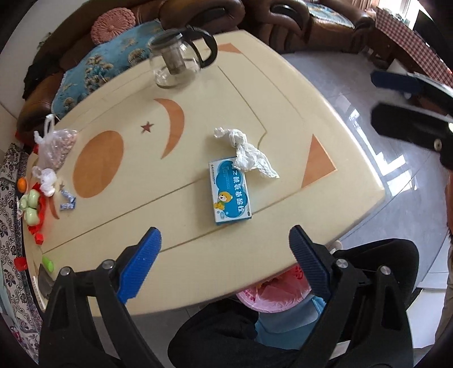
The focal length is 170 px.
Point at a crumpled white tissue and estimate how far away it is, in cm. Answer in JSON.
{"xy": [246, 153], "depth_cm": 31.6}
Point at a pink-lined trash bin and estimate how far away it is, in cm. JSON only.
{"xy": [272, 294], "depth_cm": 50.6}
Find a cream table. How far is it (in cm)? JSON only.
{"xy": [119, 226], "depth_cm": 31.8}
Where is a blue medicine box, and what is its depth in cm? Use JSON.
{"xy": [230, 192], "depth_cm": 30.0}
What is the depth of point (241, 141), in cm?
32.7
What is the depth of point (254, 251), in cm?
28.8
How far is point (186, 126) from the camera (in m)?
0.38
